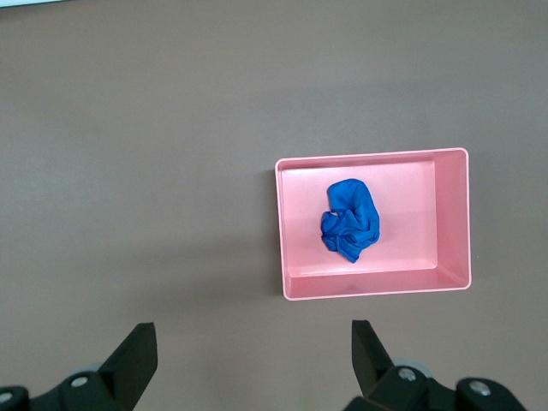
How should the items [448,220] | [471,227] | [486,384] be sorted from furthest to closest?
[471,227] > [448,220] > [486,384]

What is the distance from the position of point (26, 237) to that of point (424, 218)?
0.796m

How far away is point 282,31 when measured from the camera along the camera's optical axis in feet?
2.060

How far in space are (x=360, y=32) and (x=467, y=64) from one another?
0.215 m

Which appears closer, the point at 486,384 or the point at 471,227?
the point at 486,384

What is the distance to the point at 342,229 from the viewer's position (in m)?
0.619

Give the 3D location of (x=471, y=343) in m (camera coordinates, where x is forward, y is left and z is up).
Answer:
(0.665, -0.396, -0.278)

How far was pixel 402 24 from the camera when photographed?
623mm

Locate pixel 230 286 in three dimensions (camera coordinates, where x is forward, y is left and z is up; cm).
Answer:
(66.5, 9.1, -16.0)

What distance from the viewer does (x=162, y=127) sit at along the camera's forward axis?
645 millimetres

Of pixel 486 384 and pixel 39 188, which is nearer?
pixel 486 384

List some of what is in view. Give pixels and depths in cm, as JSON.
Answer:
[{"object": "wad", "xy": [349, 221], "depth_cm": 61.4}, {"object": "pink bin", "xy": [369, 291], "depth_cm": 57.6}]

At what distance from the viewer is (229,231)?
657mm

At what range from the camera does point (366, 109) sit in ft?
2.088

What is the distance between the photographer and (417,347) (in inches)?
26.28

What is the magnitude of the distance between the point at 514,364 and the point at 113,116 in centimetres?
94.3

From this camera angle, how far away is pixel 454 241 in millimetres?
594

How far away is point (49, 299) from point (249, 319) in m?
0.413
